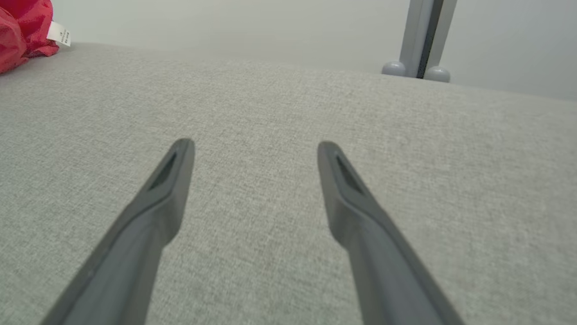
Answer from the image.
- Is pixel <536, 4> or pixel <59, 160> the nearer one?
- pixel <59, 160>
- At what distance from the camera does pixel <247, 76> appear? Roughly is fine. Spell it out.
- thirty-one centimetres
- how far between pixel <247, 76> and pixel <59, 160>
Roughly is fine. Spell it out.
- eighteen centimetres
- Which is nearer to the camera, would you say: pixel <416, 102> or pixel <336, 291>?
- pixel <336, 291>
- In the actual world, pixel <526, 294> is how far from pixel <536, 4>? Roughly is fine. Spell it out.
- forty-seven centimetres
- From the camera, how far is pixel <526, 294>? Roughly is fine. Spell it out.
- fourteen centimetres
